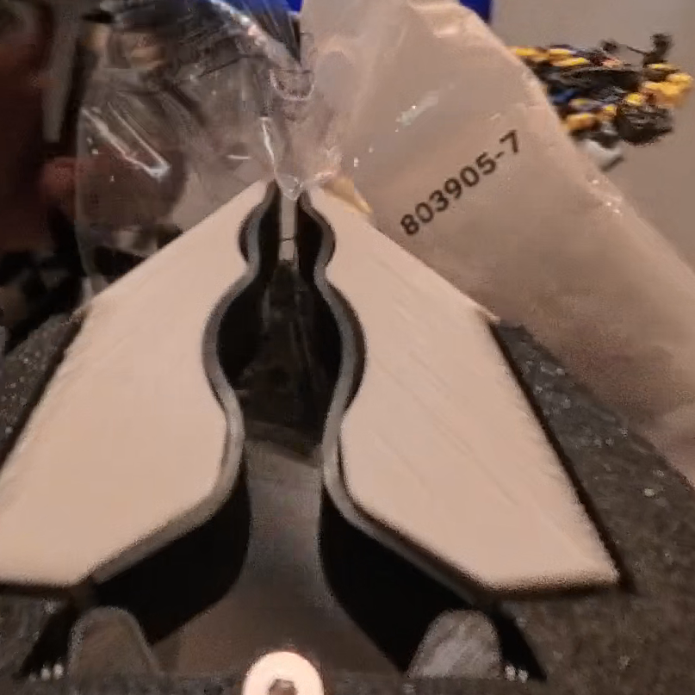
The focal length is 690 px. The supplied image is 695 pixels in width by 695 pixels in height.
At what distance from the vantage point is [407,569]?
2.85 inches

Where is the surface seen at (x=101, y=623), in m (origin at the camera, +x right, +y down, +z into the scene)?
(-0.021, 0.023, 0.062)

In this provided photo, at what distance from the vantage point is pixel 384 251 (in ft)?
0.362

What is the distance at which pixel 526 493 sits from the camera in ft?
0.251

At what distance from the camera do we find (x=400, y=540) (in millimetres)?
72

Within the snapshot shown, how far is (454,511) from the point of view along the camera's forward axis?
7.4 cm

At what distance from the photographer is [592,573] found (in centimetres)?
7.0

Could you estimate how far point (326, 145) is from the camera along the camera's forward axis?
0.464 ft

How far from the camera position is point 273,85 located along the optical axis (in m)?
0.143

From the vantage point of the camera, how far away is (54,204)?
0.280m
